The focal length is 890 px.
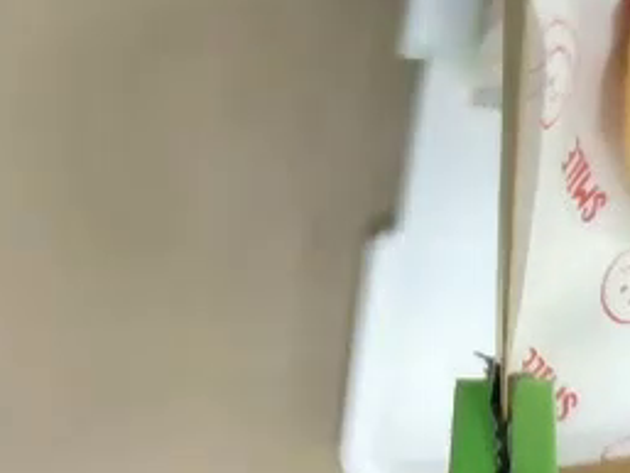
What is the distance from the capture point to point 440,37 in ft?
1.466

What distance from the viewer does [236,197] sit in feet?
1.621

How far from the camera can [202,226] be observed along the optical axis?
1.635ft

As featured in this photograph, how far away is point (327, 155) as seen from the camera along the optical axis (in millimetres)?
491

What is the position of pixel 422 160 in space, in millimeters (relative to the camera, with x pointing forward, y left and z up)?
(474, -58, 41)

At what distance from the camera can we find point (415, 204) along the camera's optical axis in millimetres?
484

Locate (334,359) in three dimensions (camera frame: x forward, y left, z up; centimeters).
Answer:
(53.7, -1.1, -7.4)

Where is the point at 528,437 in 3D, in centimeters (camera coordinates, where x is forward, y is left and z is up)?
(12.4, -3.0, -3.0)

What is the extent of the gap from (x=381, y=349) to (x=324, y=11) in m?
0.196

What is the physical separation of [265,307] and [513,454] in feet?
1.319

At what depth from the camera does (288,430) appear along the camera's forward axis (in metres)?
0.552

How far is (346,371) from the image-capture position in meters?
0.541

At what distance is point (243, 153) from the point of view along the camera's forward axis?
48.5 centimetres

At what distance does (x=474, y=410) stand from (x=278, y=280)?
0.384 metres

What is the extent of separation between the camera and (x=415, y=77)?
1.573 feet

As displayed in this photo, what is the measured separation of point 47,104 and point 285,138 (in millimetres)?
132

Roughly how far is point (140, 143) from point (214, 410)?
17.2 cm

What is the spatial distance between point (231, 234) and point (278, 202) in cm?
3.2
